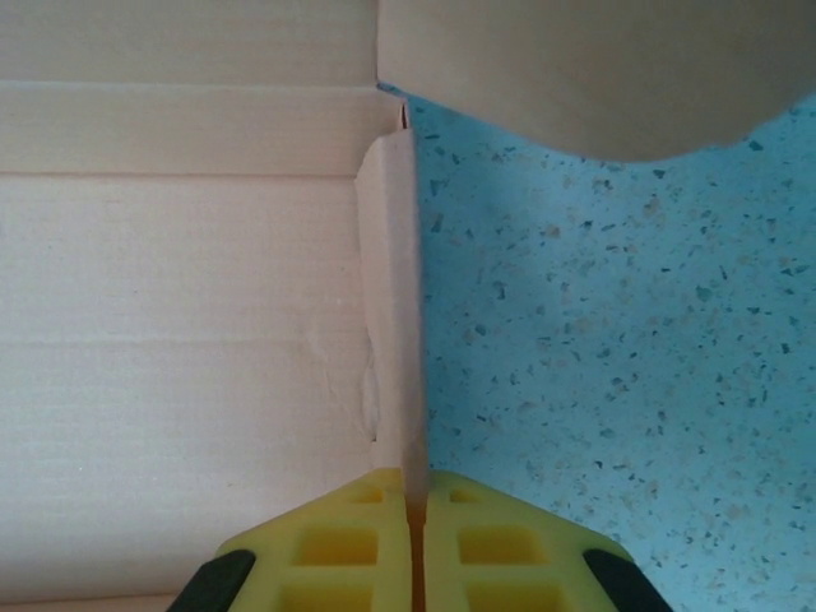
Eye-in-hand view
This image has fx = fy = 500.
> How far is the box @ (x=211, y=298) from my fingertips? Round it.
7 centimeters.
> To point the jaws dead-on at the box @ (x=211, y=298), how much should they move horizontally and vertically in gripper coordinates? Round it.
Left 5 centimeters, then up 2 centimeters.
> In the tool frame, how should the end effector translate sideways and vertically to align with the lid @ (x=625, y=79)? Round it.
Right 6 centimeters, then up 7 centimeters.
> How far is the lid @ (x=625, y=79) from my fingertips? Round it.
12 centimeters.
